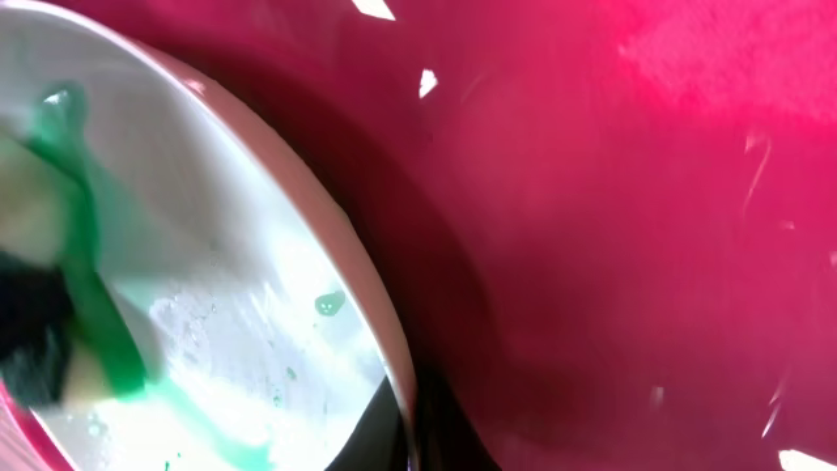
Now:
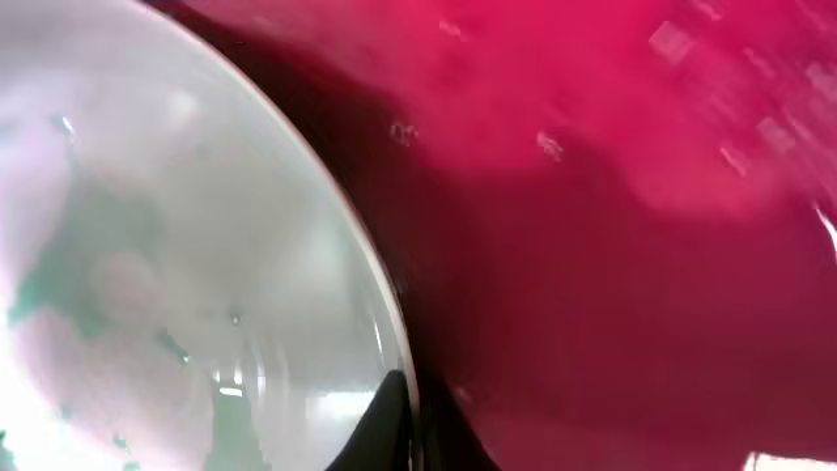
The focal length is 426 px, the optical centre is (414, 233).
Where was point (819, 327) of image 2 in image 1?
out of view
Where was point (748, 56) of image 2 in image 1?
out of view
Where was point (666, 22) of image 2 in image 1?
out of view
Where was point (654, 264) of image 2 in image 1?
out of view
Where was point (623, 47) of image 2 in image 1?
out of view
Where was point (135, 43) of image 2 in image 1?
out of view
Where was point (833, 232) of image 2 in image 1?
out of view
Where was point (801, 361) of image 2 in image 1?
out of view
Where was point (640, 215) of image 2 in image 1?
out of view
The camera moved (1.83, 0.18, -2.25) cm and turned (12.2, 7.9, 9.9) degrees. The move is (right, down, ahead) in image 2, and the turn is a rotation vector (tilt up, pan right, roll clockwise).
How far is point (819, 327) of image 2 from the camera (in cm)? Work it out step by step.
In image 1: out of view, so can't triangulate
Depth ≈ 7.6 cm
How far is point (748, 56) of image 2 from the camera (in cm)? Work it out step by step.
In image 1: out of view, so can't triangulate
Depth ≈ 7.1 cm
